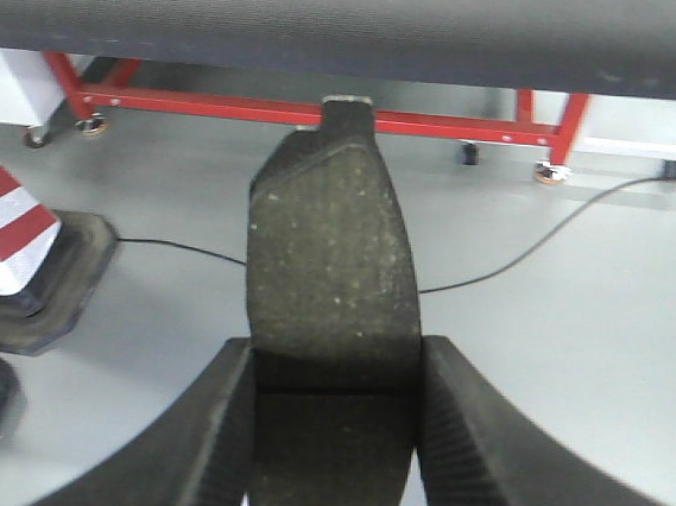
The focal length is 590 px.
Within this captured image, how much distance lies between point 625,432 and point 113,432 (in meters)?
0.984

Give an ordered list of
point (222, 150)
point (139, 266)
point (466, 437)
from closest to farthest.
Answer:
point (466, 437)
point (139, 266)
point (222, 150)

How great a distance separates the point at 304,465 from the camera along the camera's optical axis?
140mm

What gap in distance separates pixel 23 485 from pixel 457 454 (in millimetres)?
1244

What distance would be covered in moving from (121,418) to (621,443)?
964 millimetres

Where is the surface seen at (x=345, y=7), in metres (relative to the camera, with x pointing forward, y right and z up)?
(0.614, 0.008, 0.260)

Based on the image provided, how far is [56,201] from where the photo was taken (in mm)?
1574

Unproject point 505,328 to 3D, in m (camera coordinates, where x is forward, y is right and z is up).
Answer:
(1.275, 0.362, -0.163)

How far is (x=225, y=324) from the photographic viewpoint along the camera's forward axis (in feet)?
4.294

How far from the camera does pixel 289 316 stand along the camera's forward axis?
0.130 m

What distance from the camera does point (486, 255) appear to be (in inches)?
54.77

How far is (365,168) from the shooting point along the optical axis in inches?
4.90

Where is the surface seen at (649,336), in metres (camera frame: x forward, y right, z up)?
(1.246, 0.653, -0.175)

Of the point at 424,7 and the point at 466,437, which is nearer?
the point at 466,437

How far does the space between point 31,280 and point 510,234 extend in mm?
1099

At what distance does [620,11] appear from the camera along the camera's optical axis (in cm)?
57.6

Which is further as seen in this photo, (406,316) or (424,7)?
(424,7)

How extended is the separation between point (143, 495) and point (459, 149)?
5.332ft

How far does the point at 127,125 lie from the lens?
1752mm

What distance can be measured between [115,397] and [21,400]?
0.635ft

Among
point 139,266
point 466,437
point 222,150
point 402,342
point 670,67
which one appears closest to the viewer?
point 466,437

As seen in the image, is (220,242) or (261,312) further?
(220,242)

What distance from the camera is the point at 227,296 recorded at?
135.3 cm
